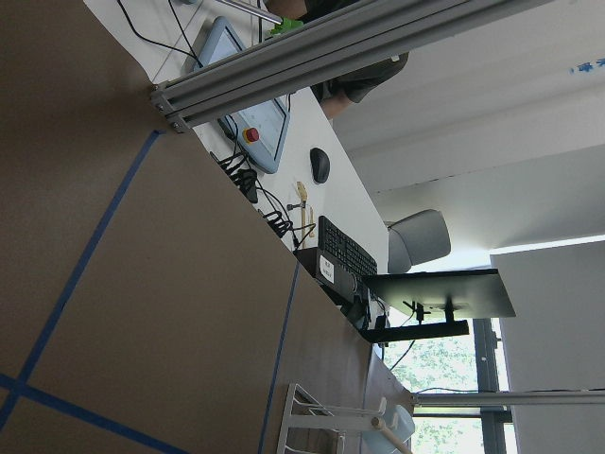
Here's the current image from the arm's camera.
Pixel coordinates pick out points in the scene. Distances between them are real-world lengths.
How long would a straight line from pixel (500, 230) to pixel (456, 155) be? 586 mm
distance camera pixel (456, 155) 2373 mm, roughly.
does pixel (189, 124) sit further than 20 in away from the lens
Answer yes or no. Yes
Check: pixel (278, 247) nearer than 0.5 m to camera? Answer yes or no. No
